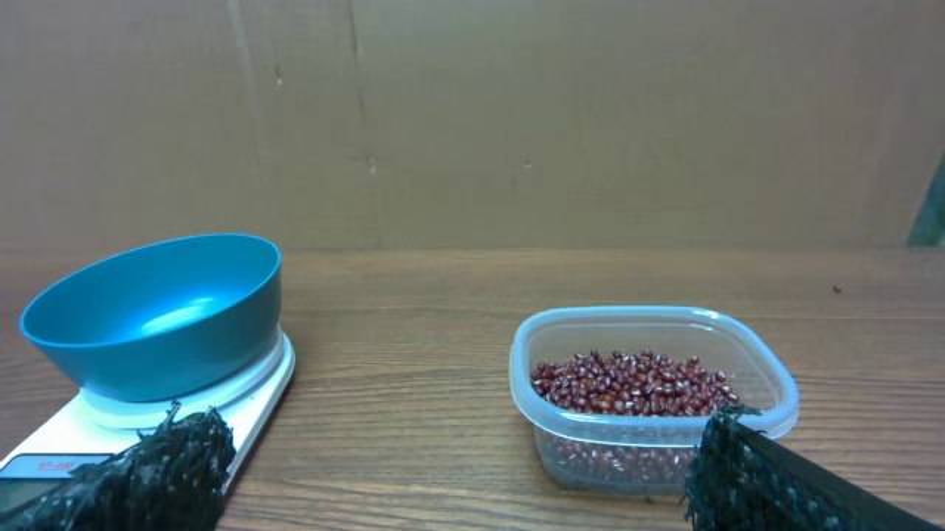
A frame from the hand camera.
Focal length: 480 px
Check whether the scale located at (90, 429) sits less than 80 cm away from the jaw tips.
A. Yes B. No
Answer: A. Yes
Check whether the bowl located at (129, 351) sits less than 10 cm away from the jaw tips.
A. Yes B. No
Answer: B. No
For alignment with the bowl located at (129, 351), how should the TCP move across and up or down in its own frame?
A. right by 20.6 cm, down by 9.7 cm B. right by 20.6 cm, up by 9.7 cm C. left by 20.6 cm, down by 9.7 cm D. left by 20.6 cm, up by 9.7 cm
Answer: C. left by 20.6 cm, down by 9.7 cm
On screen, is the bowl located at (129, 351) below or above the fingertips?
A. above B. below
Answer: A. above
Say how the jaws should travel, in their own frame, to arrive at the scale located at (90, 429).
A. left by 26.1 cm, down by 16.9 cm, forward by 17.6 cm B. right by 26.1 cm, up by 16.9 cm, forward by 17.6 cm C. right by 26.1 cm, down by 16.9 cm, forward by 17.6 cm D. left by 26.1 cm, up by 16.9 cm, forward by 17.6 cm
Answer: A. left by 26.1 cm, down by 16.9 cm, forward by 17.6 cm
